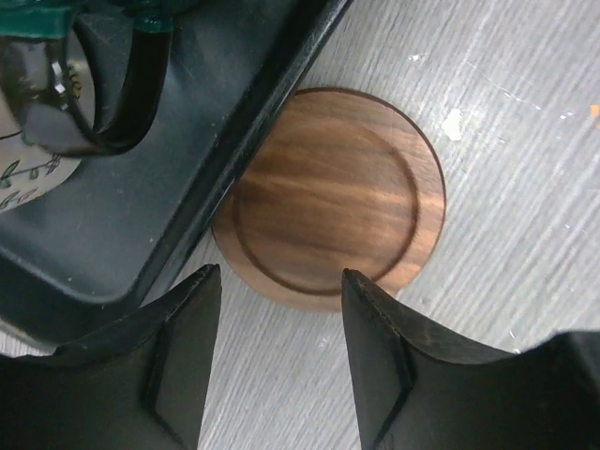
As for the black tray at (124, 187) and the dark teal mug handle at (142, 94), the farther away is the black tray.
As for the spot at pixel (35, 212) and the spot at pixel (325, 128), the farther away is the spot at pixel (35, 212).
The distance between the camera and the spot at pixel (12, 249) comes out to 178 mm.
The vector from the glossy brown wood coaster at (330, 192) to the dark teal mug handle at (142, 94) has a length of 73 mm.
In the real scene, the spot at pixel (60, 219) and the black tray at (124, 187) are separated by 35 mm, point to point.
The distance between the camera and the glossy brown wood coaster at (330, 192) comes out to 154 mm.
